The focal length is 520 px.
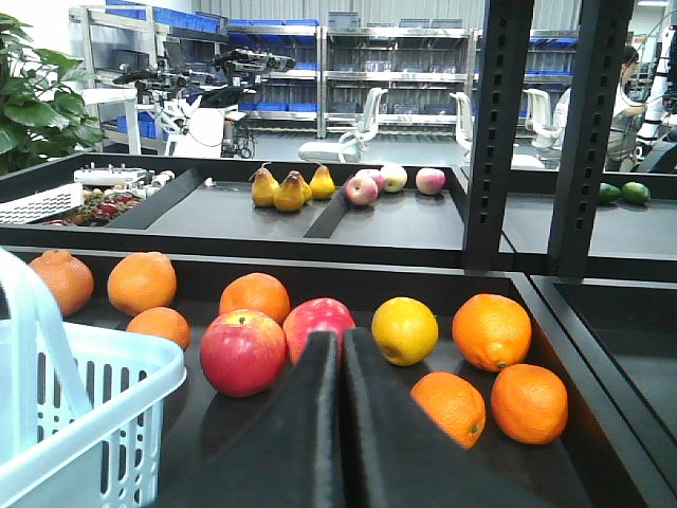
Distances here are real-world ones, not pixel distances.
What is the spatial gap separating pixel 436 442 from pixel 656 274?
0.909 meters

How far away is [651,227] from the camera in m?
1.237

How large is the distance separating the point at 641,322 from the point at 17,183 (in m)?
1.395

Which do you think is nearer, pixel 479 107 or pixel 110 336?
pixel 110 336

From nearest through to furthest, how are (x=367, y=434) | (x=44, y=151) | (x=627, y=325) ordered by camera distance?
(x=367, y=434) → (x=627, y=325) → (x=44, y=151)

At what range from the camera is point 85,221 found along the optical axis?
3.862ft

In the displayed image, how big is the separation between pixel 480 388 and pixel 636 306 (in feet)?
0.987

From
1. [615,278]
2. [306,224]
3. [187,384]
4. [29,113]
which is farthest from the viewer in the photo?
[29,113]

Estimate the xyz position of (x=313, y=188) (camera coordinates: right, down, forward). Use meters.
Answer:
(-0.058, -0.130, 1.420)

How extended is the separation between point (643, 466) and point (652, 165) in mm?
2382

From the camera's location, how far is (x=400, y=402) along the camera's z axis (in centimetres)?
8.5

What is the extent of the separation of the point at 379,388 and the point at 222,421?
1.663 ft

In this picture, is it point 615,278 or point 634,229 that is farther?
point 634,229

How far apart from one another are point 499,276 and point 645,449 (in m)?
0.360

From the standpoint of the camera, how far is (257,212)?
1.308m

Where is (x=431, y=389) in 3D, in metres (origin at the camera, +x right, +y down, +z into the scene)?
(0.093, 0.148, 0.506)

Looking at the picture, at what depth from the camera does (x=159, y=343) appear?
0.409 m

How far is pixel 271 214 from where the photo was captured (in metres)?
1.289

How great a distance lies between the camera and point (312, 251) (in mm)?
895

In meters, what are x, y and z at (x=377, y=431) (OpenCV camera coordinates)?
(0.006, 0.028, 0.076)

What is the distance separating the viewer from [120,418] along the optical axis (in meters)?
0.323

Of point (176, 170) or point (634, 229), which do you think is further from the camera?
point (176, 170)

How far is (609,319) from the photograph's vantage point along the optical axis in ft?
2.499
